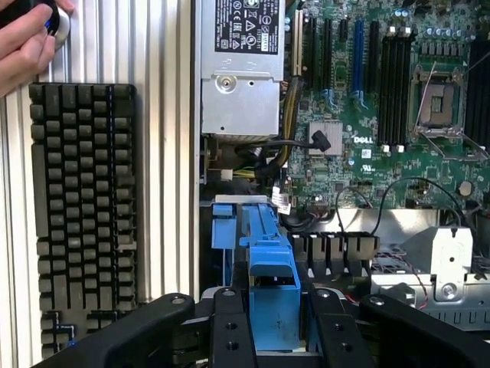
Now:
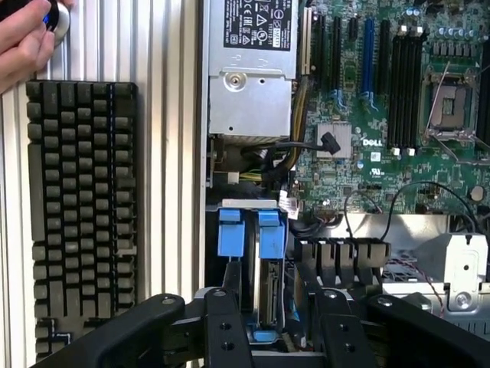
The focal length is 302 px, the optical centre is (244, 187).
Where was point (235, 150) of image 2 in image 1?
[230, 148]
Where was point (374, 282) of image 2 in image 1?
[363, 274]
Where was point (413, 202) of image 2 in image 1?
[403, 197]
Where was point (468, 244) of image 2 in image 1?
[453, 237]
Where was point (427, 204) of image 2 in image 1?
[417, 199]
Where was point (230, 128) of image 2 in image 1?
[222, 128]
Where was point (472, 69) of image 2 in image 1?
[459, 68]
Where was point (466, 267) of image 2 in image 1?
[452, 259]
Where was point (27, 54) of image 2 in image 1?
[29, 57]
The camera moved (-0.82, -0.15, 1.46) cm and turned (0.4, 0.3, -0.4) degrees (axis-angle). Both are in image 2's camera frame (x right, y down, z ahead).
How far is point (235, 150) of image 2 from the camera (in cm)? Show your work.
In image 1: (230, 148)
Lens distortion: small
Corrected for the turn = (230, 148) rotated by (-0.4, -0.3, 0.4) degrees = (229, 150)
Parallax in x = 229 − 235 = -6 px, too small to triangulate
Estimated depth ≈ 37.7 cm
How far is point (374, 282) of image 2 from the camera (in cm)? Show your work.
In image 1: (363, 274)
Lens distortion: small
Corrected for the turn = (363, 274) rotated by (-0.4, -0.3, 0.4) degrees = (361, 277)
Parallax in x = 361 − 374 = -13 px
Pixels from centre = 361 − 244 = 117 px
Depth = (focal length × move right − pixels from centre × move ahead) ÷ parallax = (302 × (-0.82) − 117 × 1.46) ÷ (-13) = (-247.64 − 170.82) ÷ (-13) = -418.46 ÷ (-13) = 32.2 cm
